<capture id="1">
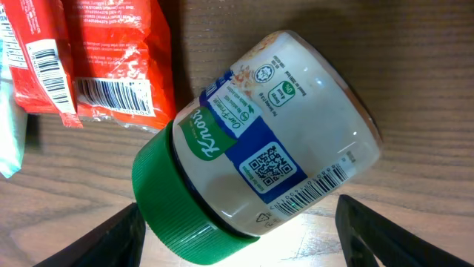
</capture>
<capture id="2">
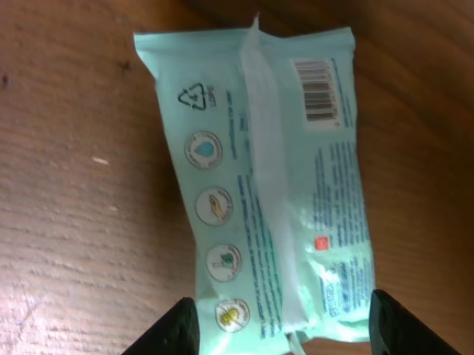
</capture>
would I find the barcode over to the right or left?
right
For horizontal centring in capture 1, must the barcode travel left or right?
right
